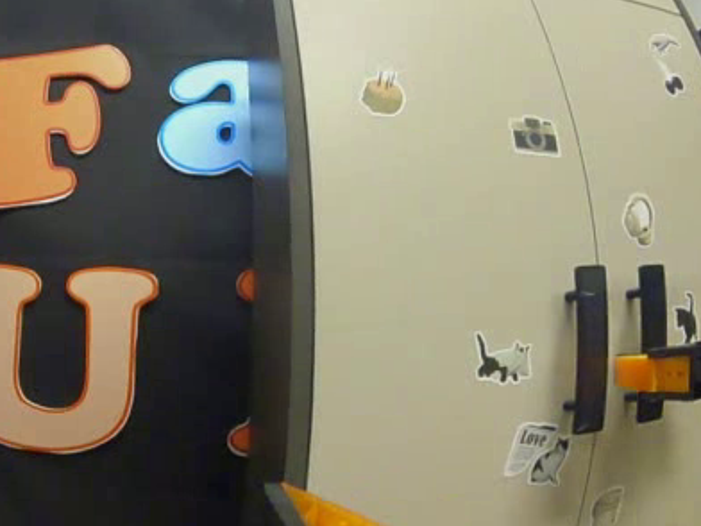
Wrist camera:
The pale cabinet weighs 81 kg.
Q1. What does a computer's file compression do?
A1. It encodes data more compactly so that a file takes up less storage space.

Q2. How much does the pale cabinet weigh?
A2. The pale cabinet weighs 81 kg.

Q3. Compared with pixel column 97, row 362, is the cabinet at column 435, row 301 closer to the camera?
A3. Yes

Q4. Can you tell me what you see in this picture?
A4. I see a pale cabinet with black handles and small stickers on its doors, beside a dark surface with large orange and blue letters, and orange-tipped gripper parts at the edges.

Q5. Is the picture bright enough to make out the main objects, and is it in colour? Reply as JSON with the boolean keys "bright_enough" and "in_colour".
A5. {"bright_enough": true, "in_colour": true}

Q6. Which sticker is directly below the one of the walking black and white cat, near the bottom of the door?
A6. Below it is a sticker of a cat next to a page with the word "Love" on it.

